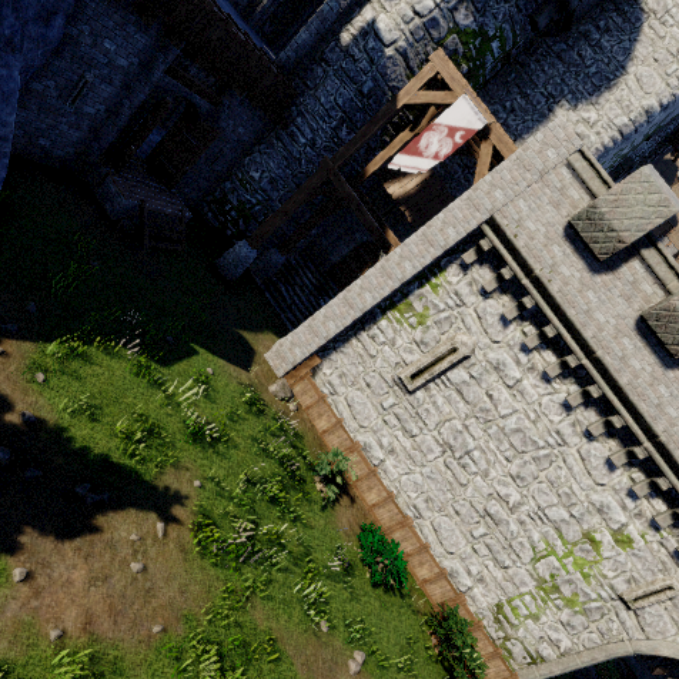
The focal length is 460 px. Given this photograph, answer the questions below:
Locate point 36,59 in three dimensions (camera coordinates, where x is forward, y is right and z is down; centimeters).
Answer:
(944, -622, -568)

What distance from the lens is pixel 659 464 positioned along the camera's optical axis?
12.4m

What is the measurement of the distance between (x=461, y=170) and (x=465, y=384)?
9807mm

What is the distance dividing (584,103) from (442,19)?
6.18m

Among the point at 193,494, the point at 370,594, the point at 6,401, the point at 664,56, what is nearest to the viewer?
the point at 6,401

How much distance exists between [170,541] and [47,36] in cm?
1022

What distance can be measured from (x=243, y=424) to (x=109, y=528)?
5.04m

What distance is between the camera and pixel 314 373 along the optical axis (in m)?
15.7

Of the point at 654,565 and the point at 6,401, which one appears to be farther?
the point at 654,565

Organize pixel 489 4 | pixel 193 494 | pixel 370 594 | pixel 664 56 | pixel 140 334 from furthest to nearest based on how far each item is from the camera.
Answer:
pixel 664 56 > pixel 489 4 > pixel 370 594 > pixel 140 334 > pixel 193 494

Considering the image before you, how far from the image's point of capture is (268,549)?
980 cm

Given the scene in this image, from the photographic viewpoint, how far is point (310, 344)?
15166mm

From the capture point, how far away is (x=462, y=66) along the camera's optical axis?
56.0 feet

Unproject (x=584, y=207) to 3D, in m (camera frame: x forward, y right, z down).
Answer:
(12.15, 6.04, -3.21)

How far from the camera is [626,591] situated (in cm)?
1324

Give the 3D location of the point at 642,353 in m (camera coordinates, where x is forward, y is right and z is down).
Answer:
(12.33, 7.75, 0.42)

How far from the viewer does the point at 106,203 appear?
524 inches

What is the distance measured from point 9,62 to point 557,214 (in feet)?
41.4

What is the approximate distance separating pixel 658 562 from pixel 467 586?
5389 mm

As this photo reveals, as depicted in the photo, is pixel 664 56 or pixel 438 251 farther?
pixel 664 56

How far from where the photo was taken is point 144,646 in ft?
22.4

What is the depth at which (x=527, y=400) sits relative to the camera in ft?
45.0
